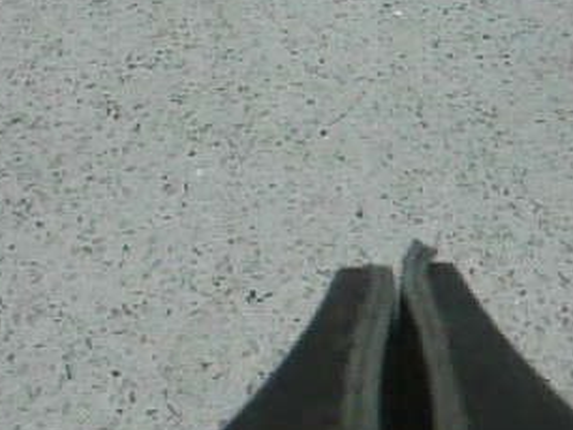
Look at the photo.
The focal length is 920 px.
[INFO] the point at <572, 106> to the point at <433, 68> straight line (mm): 49
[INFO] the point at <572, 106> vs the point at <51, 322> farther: point at <572, 106>
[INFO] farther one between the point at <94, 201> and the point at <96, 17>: point at <96, 17>
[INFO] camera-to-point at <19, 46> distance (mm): 313
